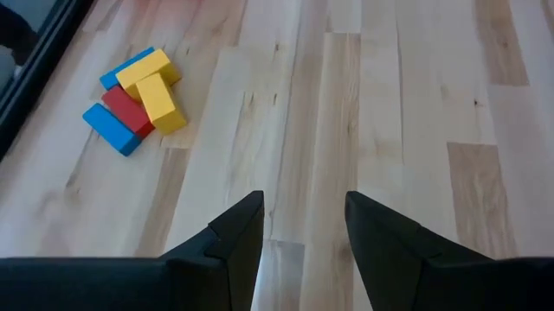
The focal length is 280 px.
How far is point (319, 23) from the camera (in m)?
0.364
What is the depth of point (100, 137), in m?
0.326
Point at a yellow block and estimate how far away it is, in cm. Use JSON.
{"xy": [168, 120], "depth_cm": 30.4}
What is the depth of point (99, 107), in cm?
32.7
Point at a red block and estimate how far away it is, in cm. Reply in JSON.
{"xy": [127, 109], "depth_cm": 32.1}
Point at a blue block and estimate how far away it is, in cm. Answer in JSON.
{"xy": [118, 135], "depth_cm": 30.7}
